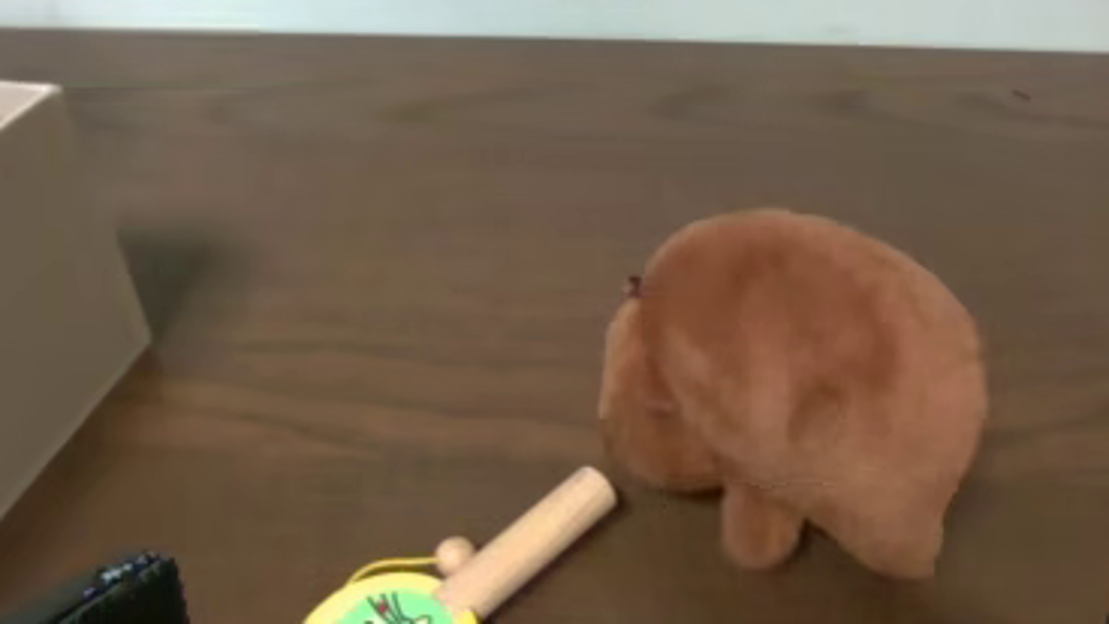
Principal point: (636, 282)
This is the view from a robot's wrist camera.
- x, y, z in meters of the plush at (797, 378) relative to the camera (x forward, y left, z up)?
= 0.245, -0.040, -0.024
